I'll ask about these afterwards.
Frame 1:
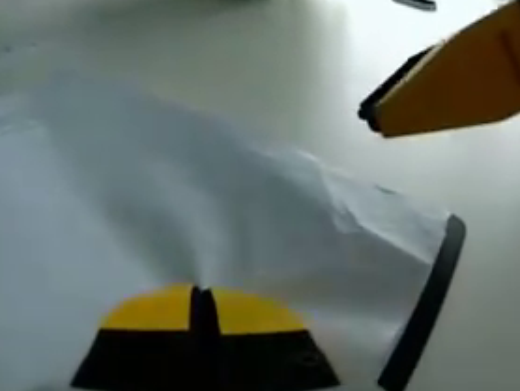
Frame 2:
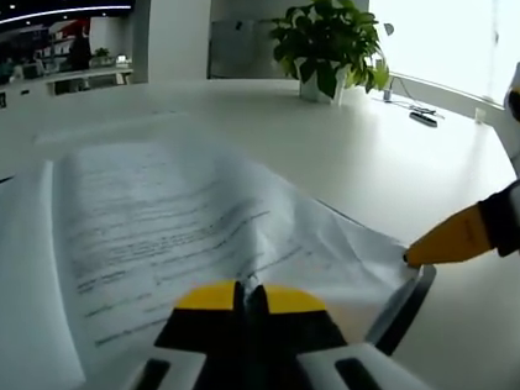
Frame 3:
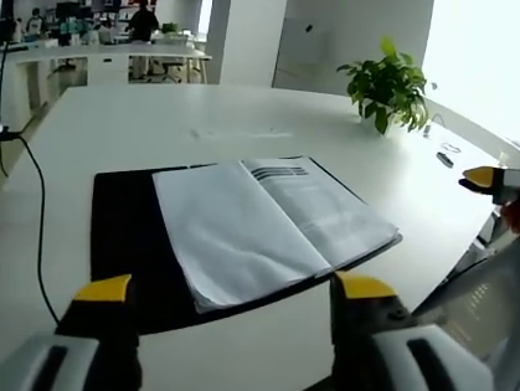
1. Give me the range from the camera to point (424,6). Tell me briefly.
It's roughly 170.5 centimeters from the lens.
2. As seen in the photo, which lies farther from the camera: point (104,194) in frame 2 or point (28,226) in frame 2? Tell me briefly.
Point (104,194) in frame 2 is more distant.
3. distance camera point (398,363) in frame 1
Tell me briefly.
The camera is 11.6 centimeters from point (398,363) in frame 1.
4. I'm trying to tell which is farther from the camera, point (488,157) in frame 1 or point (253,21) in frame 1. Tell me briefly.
Point (253,21) in frame 1 is more distant.
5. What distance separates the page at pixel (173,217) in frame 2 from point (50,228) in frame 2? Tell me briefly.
Somewhere around 9.1 centimeters.
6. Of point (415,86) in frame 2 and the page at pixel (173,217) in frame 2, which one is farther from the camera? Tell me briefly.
That would be point (415,86) in frame 2.
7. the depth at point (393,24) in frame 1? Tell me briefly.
Looks like 52.1 centimeters.
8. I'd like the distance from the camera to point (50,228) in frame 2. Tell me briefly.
13.3 centimeters, roughly.
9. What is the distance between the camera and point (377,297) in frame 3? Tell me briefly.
It's roughly 8.7 centimeters from the lens.
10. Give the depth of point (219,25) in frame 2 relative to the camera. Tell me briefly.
288.6 centimeters or so.
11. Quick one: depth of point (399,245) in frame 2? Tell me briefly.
Maybe 16.2 centimeters.
